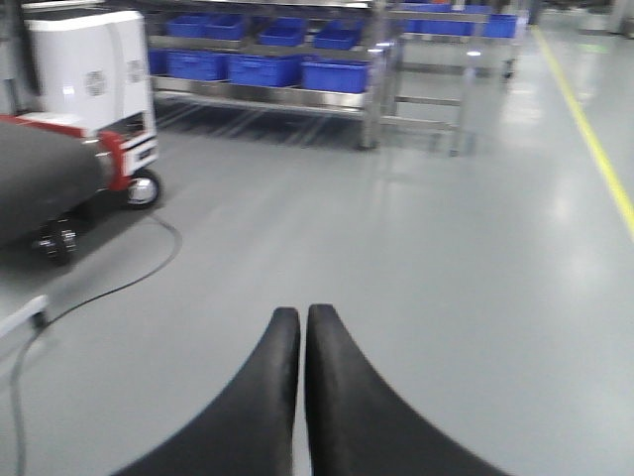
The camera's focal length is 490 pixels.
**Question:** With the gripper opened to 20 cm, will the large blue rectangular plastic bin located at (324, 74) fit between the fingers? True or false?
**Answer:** true

